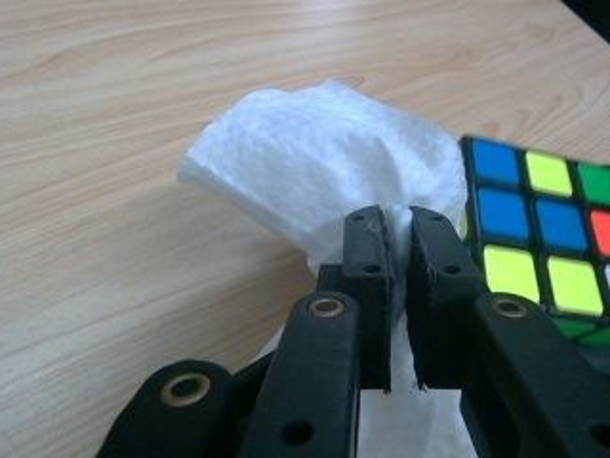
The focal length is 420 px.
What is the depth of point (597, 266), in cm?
11.4
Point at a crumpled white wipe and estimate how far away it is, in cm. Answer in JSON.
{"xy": [323, 172], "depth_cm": 10.3}
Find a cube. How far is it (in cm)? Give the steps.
Location: (555, 229)
Edge pixels: (521, 149), (586, 344)
Size in pixels = √((586 - 521)² + (344 - 149)²) = 206 px
Physical size ≈ 6.2 cm
Distance from the camera = focal length · physical size / size in pixels = 420 · 6.2 / 206 = 12.6 cm
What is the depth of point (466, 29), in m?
0.319
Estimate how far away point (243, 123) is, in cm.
11.2
